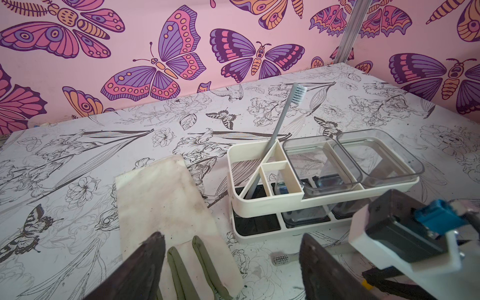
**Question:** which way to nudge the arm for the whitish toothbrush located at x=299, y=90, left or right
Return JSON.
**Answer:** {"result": "right"}

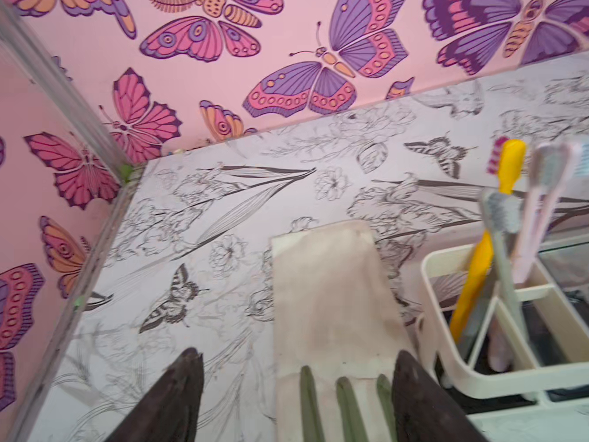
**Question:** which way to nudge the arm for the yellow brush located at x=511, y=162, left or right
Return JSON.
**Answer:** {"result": "right"}

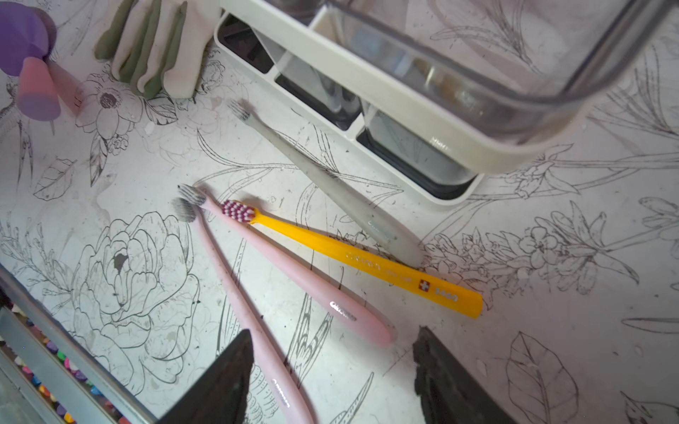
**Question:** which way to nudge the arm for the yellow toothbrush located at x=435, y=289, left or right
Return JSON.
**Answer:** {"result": "right"}

